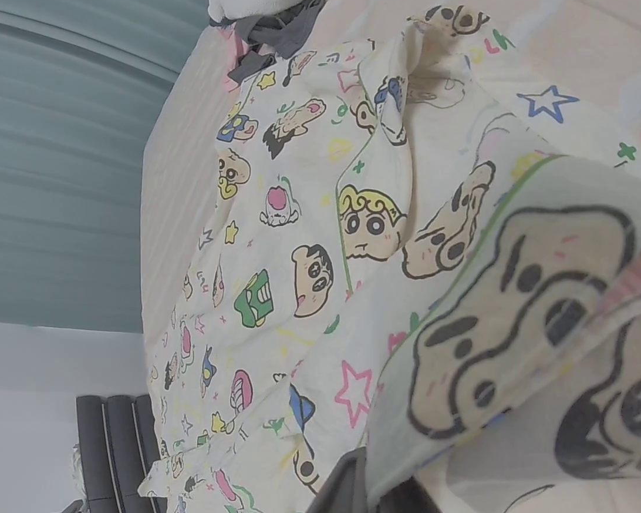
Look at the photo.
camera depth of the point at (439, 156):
5 inches
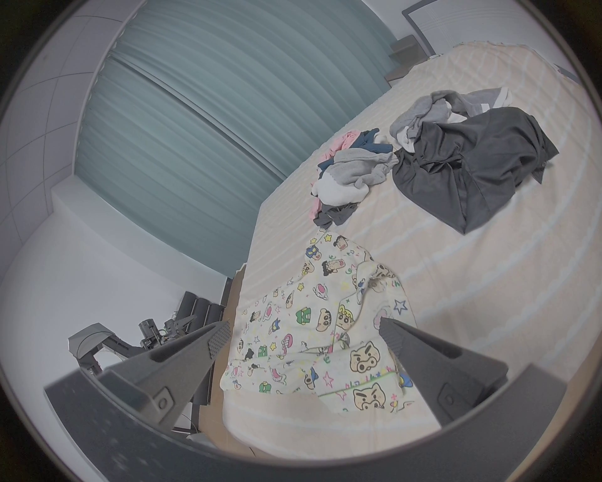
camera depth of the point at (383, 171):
17 inches
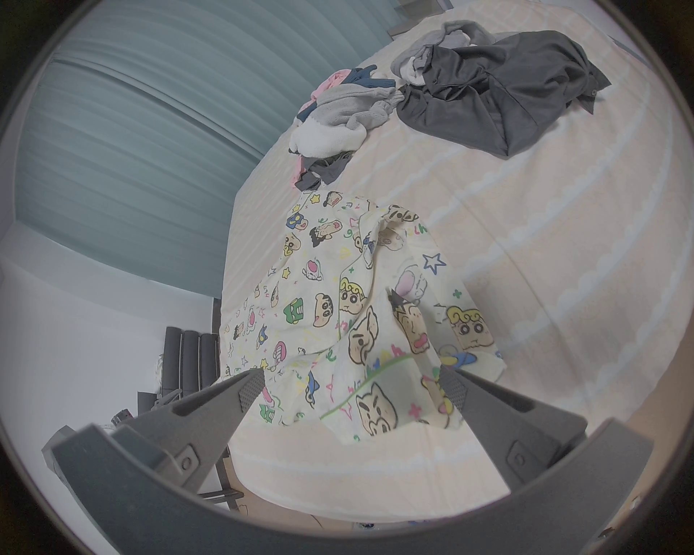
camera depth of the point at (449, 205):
8 inches
